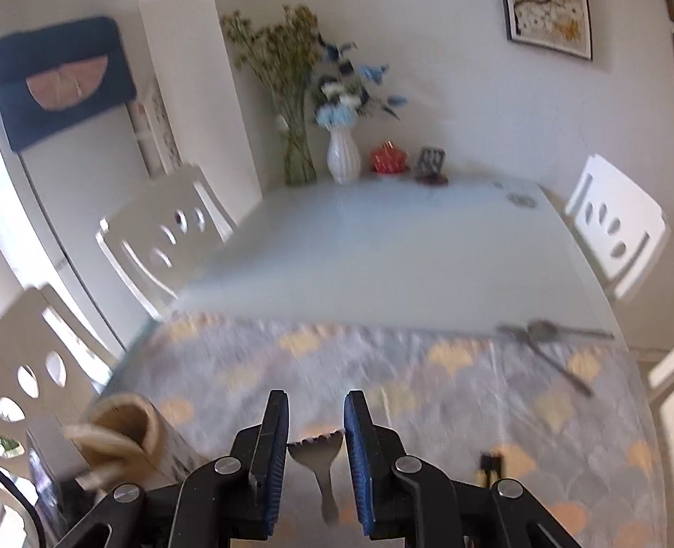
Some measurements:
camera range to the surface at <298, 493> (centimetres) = 27.2
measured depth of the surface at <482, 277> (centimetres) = 52.8
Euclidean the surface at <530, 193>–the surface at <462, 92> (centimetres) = 33.7
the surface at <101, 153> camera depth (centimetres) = 88.8
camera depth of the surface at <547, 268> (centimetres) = 53.4
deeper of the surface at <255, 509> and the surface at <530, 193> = surface at <530, 193>
